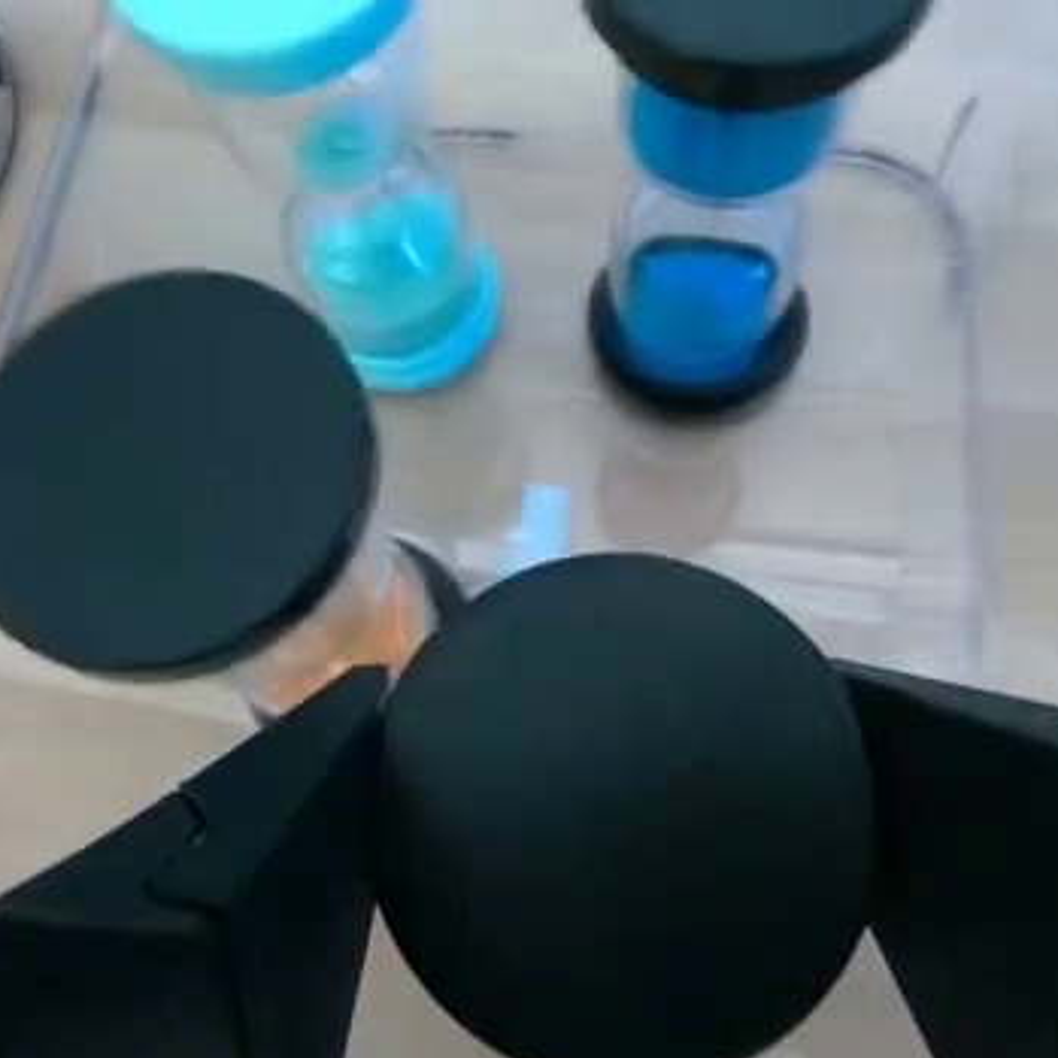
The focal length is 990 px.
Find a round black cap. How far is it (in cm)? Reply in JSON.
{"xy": [626, 847], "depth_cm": 8.4}
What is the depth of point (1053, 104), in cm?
22.9
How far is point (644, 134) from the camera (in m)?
0.141
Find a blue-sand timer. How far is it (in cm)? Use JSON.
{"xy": [301, 65], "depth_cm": 12.7}
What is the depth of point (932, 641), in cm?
19.3
